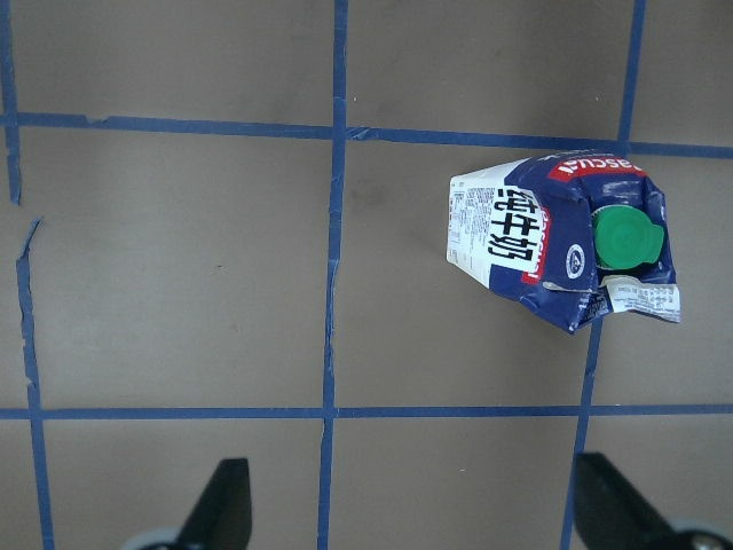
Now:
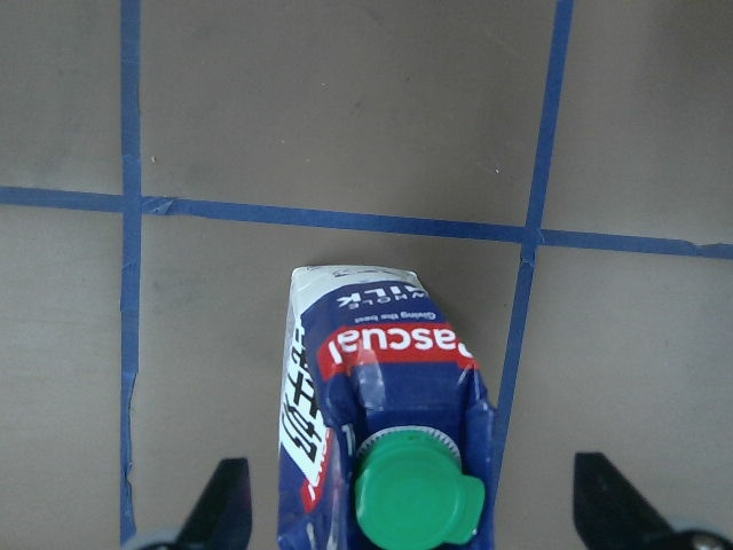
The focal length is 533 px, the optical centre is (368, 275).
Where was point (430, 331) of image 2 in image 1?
[615, 160]
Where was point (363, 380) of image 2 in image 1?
[586, 182]
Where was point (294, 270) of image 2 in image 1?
[452, 178]
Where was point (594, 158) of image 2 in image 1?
[666, 87]
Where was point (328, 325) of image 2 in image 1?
[545, 167]
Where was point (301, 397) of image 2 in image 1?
[512, 227]
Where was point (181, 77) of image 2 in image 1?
[376, 38]
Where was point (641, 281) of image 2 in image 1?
[702, 179]
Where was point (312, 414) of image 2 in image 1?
[524, 233]
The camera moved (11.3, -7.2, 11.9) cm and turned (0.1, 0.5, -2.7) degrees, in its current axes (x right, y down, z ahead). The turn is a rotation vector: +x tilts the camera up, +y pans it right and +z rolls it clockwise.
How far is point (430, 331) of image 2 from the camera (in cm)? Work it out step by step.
In image 1: (615, 160)
Lens distortion: small
Without the rotation = (615, 160) rotated by (-0.1, -0.5, 2.7) degrees = (614, 173)
Parallax in x = 614 - 430 = 184 px
Pixels from centre = 614 - 368 = 246 px
Depth = (focal length × move right - pixels from centre × move ahead) / parallax = (533 × 11.3 - 246 × 11.9) / 184 = (6022.9 - 2927.4) / 184 = 3095.5 / 184 = 16.8 cm
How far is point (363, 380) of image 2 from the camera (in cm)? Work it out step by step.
In image 1: (586, 182)
Lens distortion: small
Without the rotation = (586, 182) rotated by (-0.1, -0.5, 2.7) degrees = (585, 194)
Parallax in x = 585 - 363 = 222 px
Pixels from centre = 585 - 368 = 217 px
Depth = (focal length × move right - pixels from centre × move ahead) / parallax = (533 × 11.3 - 217 × 11.9) / 222 = (6022.9 - 2582.3) / 222 = 3440.6 / 222 = 15.5 cm
